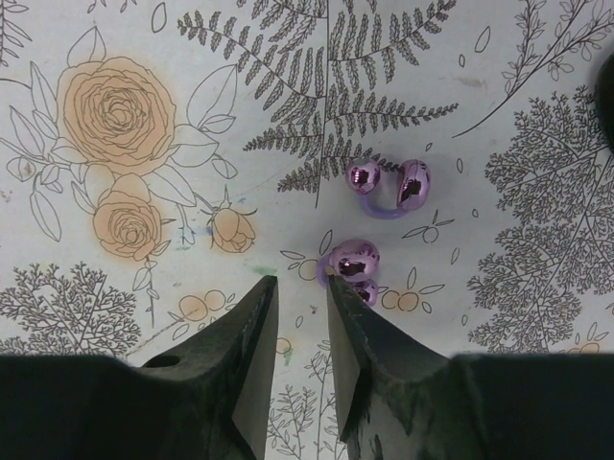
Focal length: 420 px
Work out how far point (x=459, y=161) is from the camera's viewpoint. Use inches.
It's about 6.2 inches away.
Is it point (x=101, y=179) or point (x=84, y=352) that's farther from the camera?
Point (x=84, y=352) is the more distant one.
What distance separates point (x=73, y=297) from the camera, in inches?
6.6 inches.
